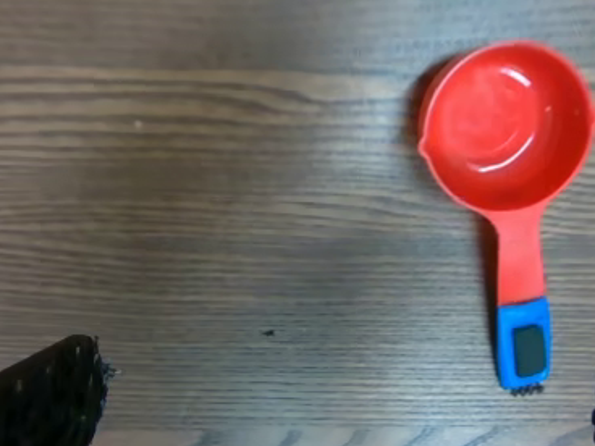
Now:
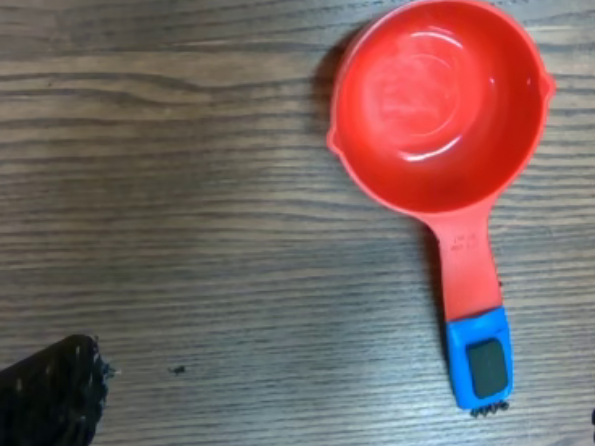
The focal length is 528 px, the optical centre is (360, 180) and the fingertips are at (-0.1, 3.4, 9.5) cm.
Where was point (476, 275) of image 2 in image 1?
[526, 267]
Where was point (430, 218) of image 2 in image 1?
[492, 215]
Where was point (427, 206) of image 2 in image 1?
[490, 205]
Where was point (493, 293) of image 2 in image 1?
[539, 284]
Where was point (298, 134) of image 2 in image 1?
[386, 142]
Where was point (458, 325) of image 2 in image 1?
[507, 310]
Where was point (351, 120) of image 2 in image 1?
[435, 133]
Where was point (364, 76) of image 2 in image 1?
[446, 99]
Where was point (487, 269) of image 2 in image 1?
[536, 263]
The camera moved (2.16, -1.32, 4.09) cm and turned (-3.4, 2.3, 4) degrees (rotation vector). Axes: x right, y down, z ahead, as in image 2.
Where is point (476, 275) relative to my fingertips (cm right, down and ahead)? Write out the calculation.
In image 1: (526, 267)
Lens distortion: small
With the camera's turn undone = (526, 267) rotated by (3.4, -2.3, -4) degrees = (506, 223)
Shift in y = 223 - 275 = -52 px
Pixels from centre = 223 - 180 = 43 px
Depth = (focal length * move down - pixels from centre * move ahead) / shift = (528 * (-1.32) - 43 * 4.09) / (-52) = (-696.96 - 175.87) / (-52) = -872.83 / (-52) = 16.8 cm
Right of the camera = (x - centre x) * depth / focal length = (476 - 360) * 16.8 / 528 = 3.7 cm
Down from the camera = (y - centre y) * depth / focal length = (275 - 180) * 16.8 / 528 = 3.0 cm
Offset = (right, down, depth) - fingertips = (3.7, 3.0, 16.8) - (-0.1, 3.4, 9.5) = (3.8, -0.4, 7.3) cm
Would the fingertips close on that exact spot? no
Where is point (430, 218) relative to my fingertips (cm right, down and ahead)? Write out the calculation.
In image 1: (492, 215)
Lens distortion: small
With the camera's turn undone = (492, 215) rotated by (3.4, -2.3, -4) degrees = (471, 175)
Shift in y = 175 - 218 = -43 px
Pixels from centre = 175 - 180 = -5 px
Depth = (focal length * move down - pixels from centre * move ahead) / shift = (528 * (-1.32) - (-5) * 4.09) / (-43) = (-696.96 - (-20.45)) / (-43) = -676.51 / (-43) = 15.7 cm
Right of the camera = (x - centre x) * depth / focal length = (430 - 360) * 15.7 / 528 = 2.1 cm
Down from the camera = (y - centre y) * depth / focal length = (218 - 180) * 15.7 / 528 = 1.1 cm
Offset = (right, down, depth) - fingertips = (2.1, 1.1, 15.7) - (-0.1, 3.4, 9.5) = (2.2, -2.3, 6.2) cm
Would the fingertips close on that exact spot? no
